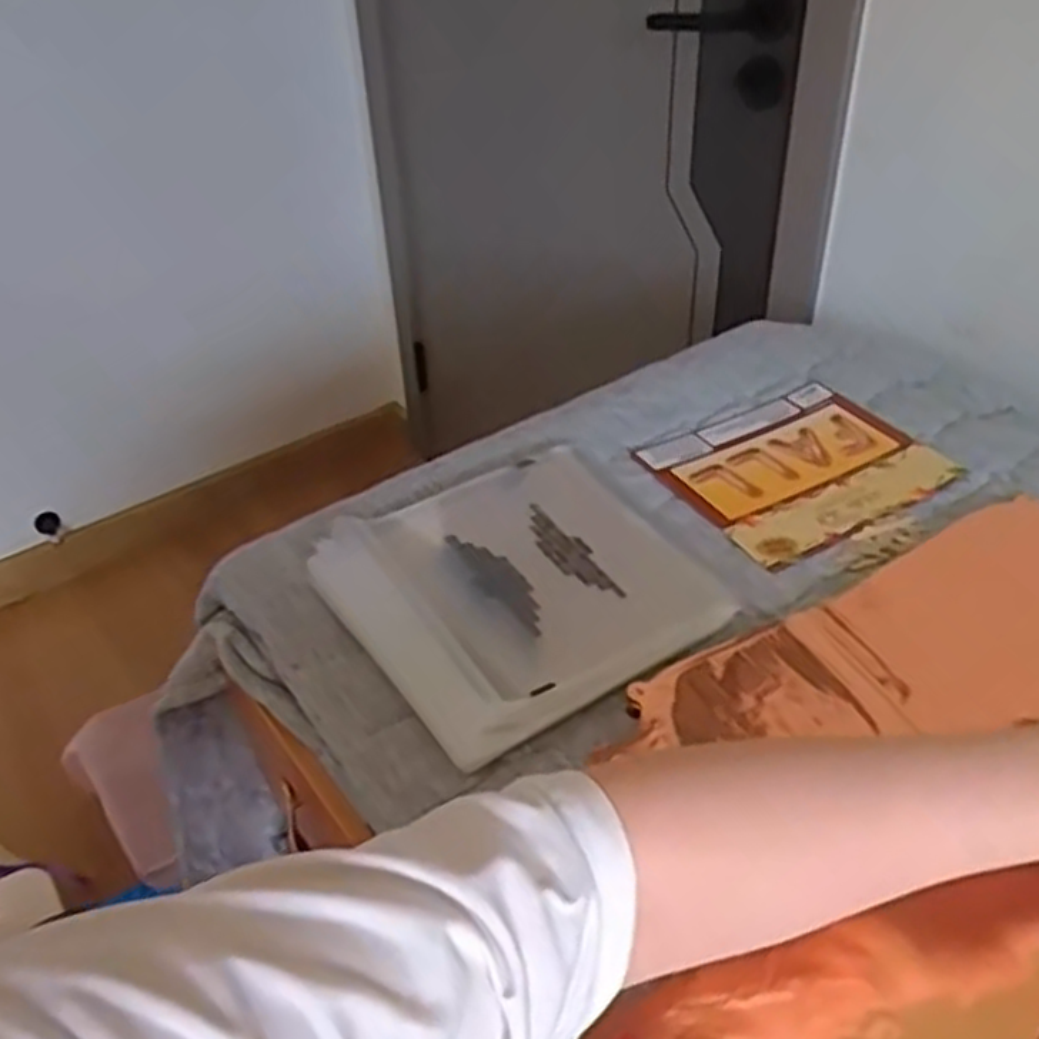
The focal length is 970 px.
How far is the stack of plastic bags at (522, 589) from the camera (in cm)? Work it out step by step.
Opposite edges: (309, 559), (737, 608)
Real size ≈ 28.3 cm
Size in pixels = √((737 - 309)² + (608 - 559)²) = 431 px
Distance = focal length × real size / size in pixels = 970 × 28.3 / 431 = 63.7 cm
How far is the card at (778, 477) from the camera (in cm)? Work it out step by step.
Opposite edges: (635, 451), (962, 472)
Real size ≈ 25.2 cm
Size in pixels = √((962 - 635)² + (472 - 451)²) = 328 px
Distance = focal length × real size / size in pixels = 970 × 25.2 / 328 = 74.5 cm
